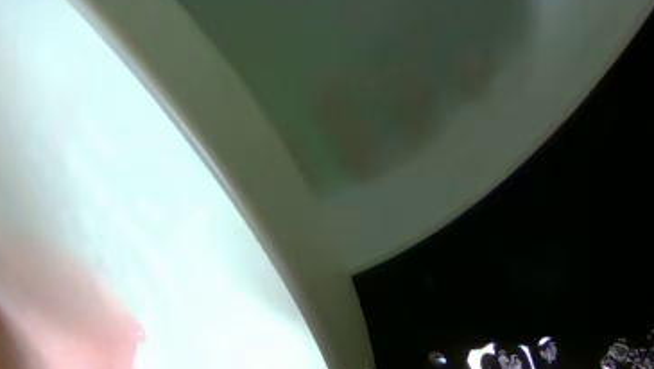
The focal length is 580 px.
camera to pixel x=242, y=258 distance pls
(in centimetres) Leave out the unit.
10.7
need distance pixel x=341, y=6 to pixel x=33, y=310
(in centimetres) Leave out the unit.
9.9
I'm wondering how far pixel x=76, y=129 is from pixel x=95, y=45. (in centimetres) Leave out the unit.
1.8
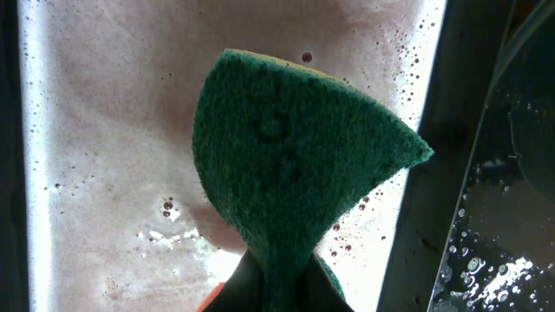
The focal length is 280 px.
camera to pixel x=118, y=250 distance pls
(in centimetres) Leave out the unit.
12.9
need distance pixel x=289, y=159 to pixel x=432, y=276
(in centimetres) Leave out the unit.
11.0
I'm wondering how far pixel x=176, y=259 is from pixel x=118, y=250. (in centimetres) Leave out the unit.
2.6
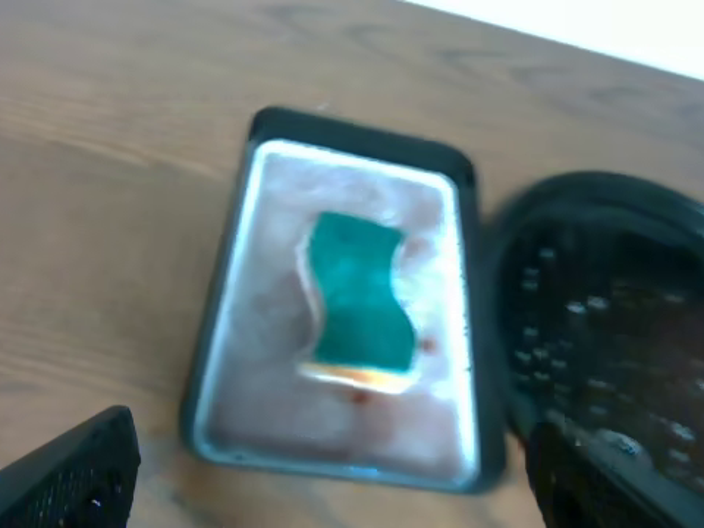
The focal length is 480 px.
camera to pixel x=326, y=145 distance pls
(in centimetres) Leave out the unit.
39.6
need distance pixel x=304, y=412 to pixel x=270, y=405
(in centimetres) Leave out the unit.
2.1
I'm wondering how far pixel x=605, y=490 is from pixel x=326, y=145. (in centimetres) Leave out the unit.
35.6
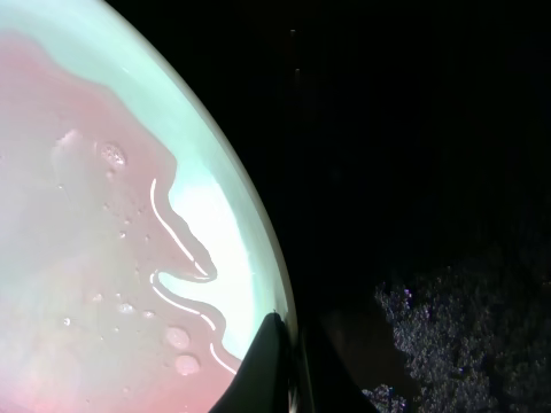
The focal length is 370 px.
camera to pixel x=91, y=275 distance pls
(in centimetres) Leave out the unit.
11.1
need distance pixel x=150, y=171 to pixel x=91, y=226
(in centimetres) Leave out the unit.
2.6
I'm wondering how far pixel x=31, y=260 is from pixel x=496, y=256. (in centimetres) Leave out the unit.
13.2
